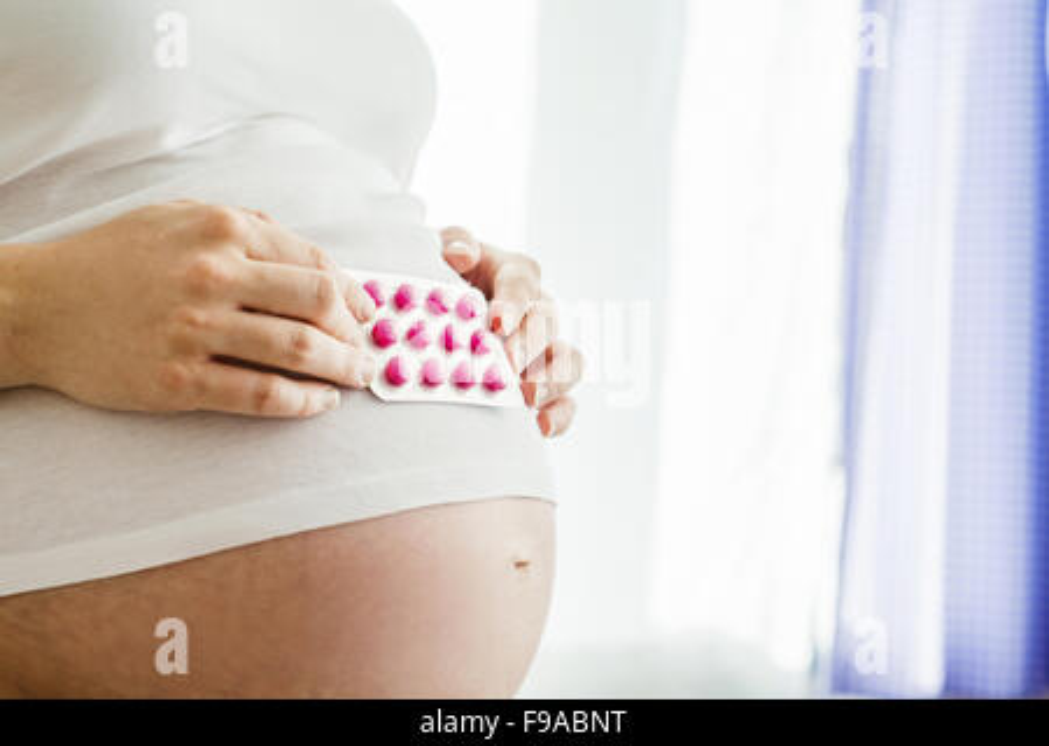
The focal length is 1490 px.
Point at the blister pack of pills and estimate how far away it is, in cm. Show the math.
Location: (434, 343)
Edges: (348, 271), (523, 404)
Apparent size = sqrt((523 - 348)**2 + (404 - 271)**2) = 220 px
True size ~ 9.5 cm
Distance = focal length * true size / apparent size = 1490 * 9.5 / 220 = 64.3 cm
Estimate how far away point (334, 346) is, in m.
0.584
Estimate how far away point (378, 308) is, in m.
0.636
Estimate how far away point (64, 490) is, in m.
0.580
